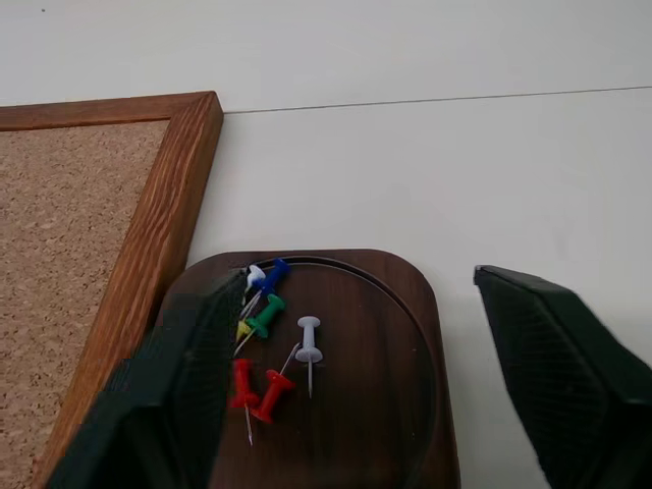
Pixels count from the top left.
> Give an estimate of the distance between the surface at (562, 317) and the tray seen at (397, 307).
7 centimetres
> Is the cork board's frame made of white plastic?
No, it's brown wood.
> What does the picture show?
A dark gripper is over a dark brown wooden tray of colorful pushpins on a white surface, beside a wood-framed cork board.
